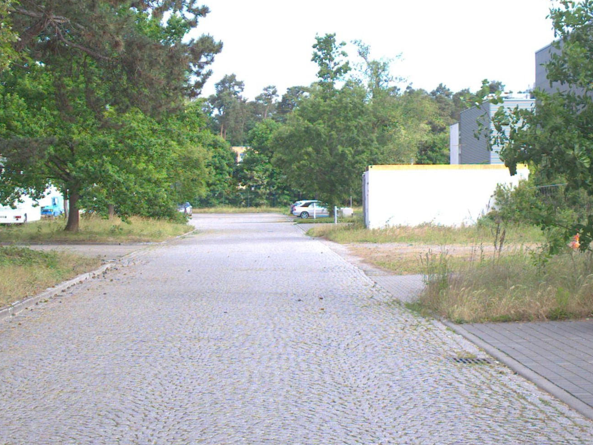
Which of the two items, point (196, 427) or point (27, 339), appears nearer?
point (196, 427)

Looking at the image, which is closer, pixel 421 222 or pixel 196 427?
pixel 196 427

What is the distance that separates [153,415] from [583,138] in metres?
11.2

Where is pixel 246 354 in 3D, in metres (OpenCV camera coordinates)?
(-0.51, 1.35, 15.93)

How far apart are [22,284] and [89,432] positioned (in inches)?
599

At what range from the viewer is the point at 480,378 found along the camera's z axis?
46.1 feet

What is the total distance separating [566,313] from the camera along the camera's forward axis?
2038 cm

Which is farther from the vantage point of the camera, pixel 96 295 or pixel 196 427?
pixel 96 295

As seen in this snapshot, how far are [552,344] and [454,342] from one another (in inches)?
45.3

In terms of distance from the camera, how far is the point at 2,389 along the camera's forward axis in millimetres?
13107

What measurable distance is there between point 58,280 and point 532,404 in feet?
55.1

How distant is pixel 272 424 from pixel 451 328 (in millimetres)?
9737

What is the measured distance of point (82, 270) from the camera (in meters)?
31.7

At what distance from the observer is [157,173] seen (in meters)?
62.6

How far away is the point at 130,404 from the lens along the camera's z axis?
11852 millimetres

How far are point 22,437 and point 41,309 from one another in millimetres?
13476

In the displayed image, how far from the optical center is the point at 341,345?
17.2 m

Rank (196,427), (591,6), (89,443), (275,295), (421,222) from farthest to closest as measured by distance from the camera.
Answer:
1. (421,222)
2. (275,295)
3. (591,6)
4. (196,427)
5. (89,443)

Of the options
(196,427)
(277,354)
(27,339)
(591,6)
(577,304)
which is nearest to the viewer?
(196,427)

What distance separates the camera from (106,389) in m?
12.9

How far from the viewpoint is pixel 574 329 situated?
63.7ft

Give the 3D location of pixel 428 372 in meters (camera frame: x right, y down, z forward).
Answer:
(1.23, 1.39, 14.54)

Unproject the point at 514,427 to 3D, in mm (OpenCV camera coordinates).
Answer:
(1548, 1447, 11032)
